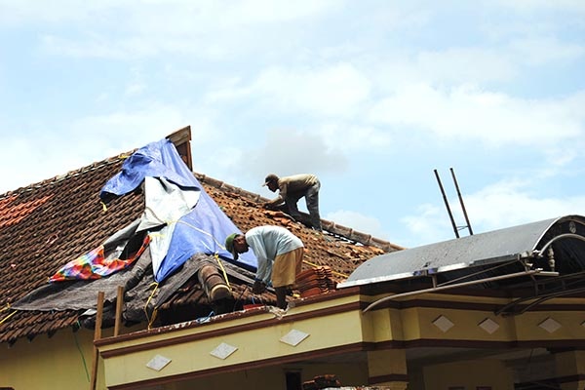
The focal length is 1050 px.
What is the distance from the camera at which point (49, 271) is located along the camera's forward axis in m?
16.3

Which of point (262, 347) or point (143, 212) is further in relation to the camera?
point (143, 212)

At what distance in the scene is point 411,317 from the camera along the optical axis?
37.8 feet

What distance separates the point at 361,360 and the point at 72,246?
571cm

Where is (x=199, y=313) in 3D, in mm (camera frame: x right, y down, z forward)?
(-1251, 1592, 14055)

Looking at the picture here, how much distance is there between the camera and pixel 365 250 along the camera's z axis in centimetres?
1934

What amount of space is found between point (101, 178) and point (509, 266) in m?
9.63

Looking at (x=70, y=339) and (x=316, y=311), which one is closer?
(x=316, y=311)

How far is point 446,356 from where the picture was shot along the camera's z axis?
13.9 metres

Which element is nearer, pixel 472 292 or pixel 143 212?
pixel 472 292

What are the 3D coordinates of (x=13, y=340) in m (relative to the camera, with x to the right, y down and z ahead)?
(-4.00, 2.09, 14.98)

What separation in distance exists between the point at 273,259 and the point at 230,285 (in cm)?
109

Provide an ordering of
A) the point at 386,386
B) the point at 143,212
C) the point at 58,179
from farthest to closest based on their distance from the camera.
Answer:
the point at 58,179, the point at 143,212, the point at 386,386

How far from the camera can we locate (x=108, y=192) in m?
18.0

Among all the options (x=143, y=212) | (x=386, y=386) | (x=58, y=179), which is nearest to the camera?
(x=386, y=386)

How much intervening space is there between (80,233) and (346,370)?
5.26m

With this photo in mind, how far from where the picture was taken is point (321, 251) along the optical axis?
1745 cm

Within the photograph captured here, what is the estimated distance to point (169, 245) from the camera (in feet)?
49.0

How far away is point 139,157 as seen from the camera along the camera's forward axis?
18156mm

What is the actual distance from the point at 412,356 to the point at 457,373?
2.65 metres

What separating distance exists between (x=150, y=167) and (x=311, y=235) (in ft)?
10.0

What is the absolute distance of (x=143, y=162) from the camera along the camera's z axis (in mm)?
18047

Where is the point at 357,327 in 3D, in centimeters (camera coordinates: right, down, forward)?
(70, 143, 1135)
